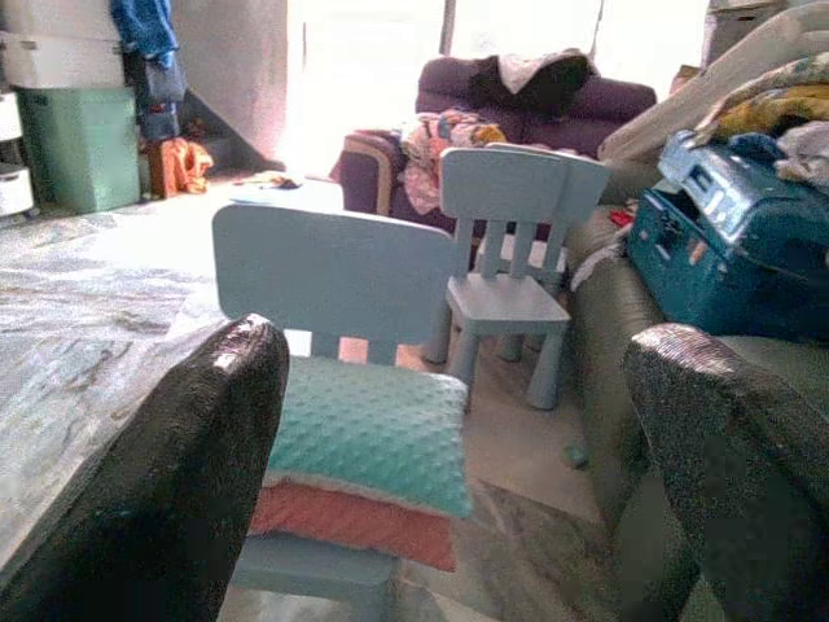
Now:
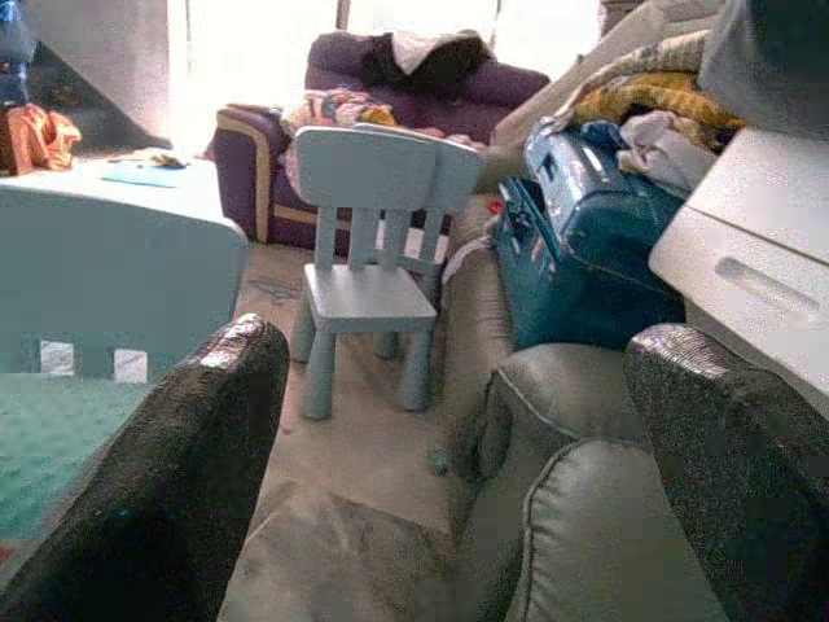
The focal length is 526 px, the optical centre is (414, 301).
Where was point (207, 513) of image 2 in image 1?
on the gripper
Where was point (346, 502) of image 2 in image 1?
[495, 488]
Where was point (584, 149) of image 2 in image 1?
[735, 160]
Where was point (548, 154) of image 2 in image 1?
[695, 166]
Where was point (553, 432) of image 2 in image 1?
hidden
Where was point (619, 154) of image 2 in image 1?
[778, 164]
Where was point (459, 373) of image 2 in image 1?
[612, 369]
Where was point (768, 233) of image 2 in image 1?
out of view
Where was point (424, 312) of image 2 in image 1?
[559, 316]
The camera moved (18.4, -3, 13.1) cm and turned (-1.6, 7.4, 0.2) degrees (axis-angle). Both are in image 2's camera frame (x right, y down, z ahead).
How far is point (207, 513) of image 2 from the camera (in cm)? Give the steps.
In image 1: it moves with the camera, so can't triangulate
Depth by eye ≈ 6.7 cm
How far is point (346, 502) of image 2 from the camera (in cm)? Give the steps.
In image 1: (495, 488)
Lens distortion: small
With the camera's turn undone = (495, 488) rotated by (1.6, -7.4, -0.2) degrees = (427, 469)
Disparity in x = 427 - 346 = 81 px
Pixels from centre = 427 - 414 = 13 px
Depth = (focal length × move right - pixels from centre × move ahead) / disparity = (526 × 18.4 - 13 × 13.1) / 81 = (9678.4 - 170.3) / 81 = 9508.1 / 81 = 117.4 cm
